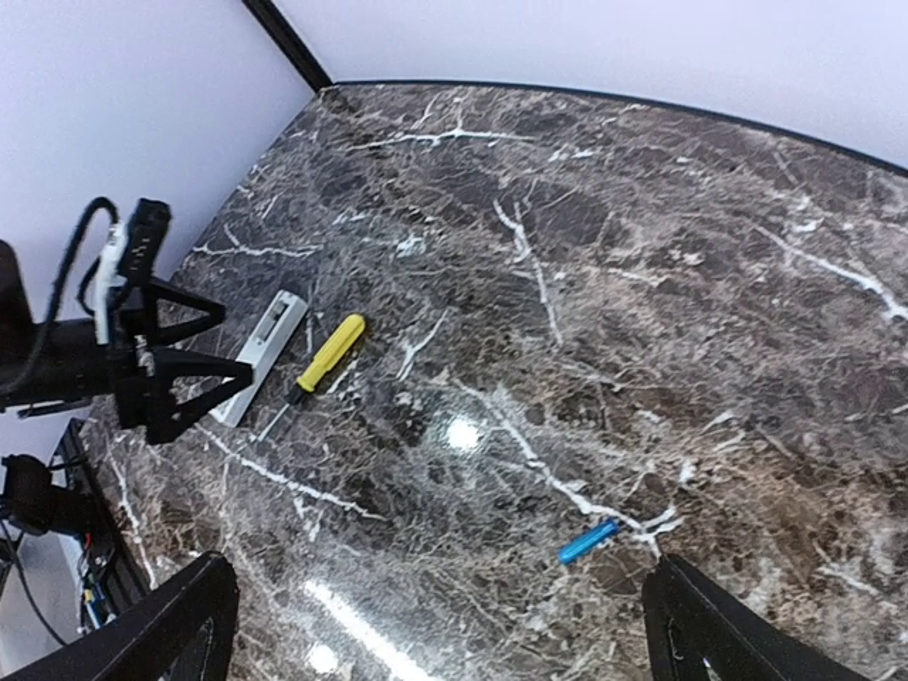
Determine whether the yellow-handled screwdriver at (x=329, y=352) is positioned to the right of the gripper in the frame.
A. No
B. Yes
A.
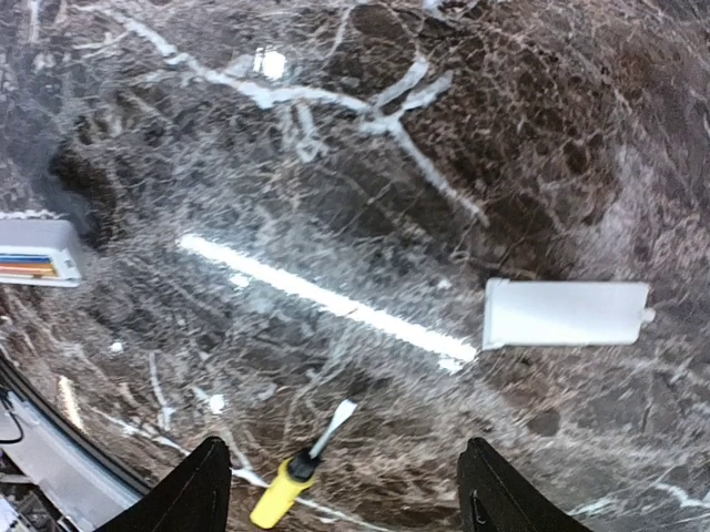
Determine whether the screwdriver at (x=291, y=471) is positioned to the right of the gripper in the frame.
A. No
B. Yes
A.
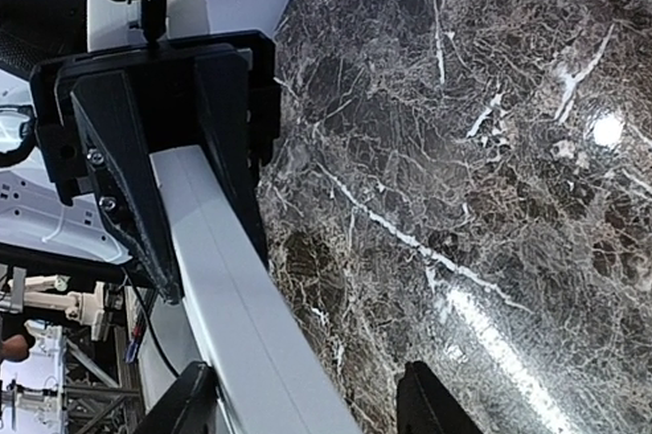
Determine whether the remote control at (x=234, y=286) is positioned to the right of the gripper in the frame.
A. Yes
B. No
B.
